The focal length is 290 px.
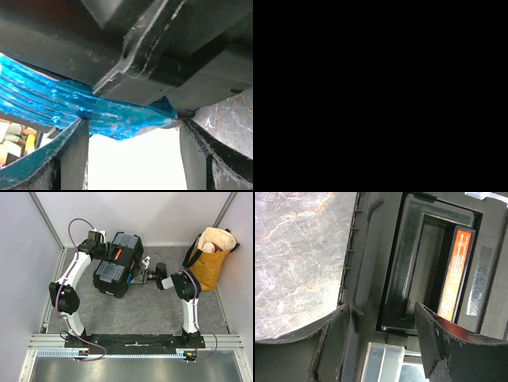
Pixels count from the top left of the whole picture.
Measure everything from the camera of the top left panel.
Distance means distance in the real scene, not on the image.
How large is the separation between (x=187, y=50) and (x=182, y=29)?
1.3 centimetres

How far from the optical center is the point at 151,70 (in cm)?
9.9

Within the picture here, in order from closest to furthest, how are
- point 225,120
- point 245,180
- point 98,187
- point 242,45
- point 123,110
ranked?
1. point 245,180
2. point 242,45
3. point 123,110
4. point 225,120
5. point 98,187

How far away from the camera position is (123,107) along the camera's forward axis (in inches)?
5.46

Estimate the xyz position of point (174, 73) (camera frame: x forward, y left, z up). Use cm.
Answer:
(10.2, -1.7, 0.8)

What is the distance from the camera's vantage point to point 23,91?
0.418 feet

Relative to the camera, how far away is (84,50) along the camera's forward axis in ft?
0.314

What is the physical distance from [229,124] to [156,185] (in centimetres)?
10.4

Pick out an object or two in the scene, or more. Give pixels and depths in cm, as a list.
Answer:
- blue latch (65, 99): 12.9 cm

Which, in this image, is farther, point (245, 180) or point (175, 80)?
point (175, 80)

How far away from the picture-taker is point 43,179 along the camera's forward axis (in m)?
0.082

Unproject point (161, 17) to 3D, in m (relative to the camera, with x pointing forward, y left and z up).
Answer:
(0.082, -0.010, 0.022)

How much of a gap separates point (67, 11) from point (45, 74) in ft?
0.119

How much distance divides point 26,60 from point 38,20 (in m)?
0.024

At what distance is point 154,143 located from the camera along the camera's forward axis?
291 millimetres

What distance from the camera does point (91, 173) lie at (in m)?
0.453

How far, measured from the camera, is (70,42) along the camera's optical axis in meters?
0.093

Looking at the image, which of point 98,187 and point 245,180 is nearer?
point 245,180
